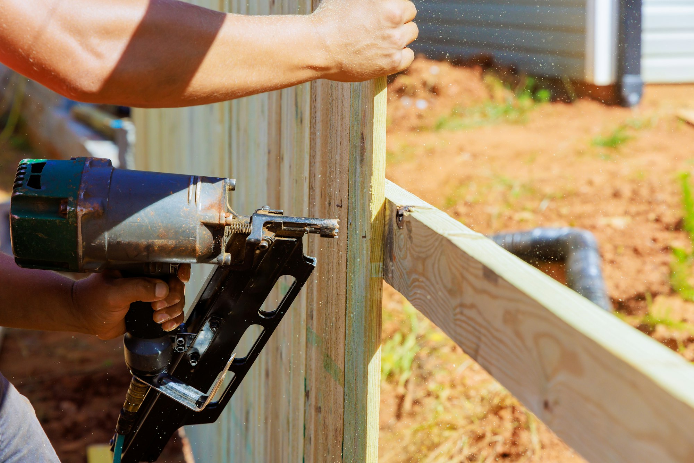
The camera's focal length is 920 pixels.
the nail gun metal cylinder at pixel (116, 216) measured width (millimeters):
107
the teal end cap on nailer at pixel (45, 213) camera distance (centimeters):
102.1
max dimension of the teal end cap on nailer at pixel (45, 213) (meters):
0.121
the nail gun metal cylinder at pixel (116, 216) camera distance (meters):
1.015
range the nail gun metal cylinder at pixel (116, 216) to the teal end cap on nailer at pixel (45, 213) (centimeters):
8.1
